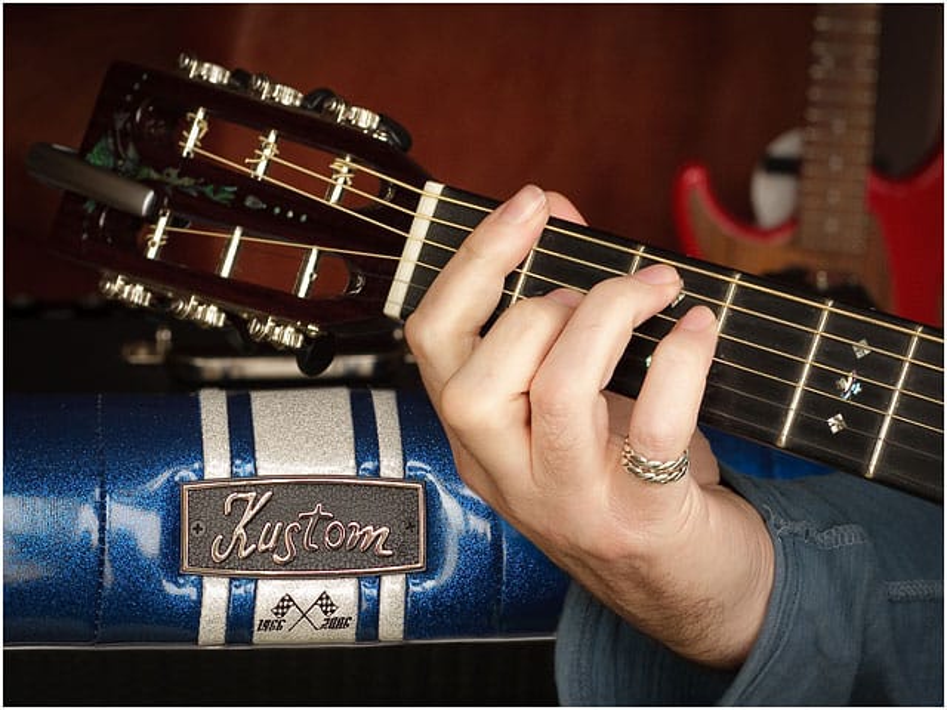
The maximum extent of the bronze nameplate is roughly 86 mm.
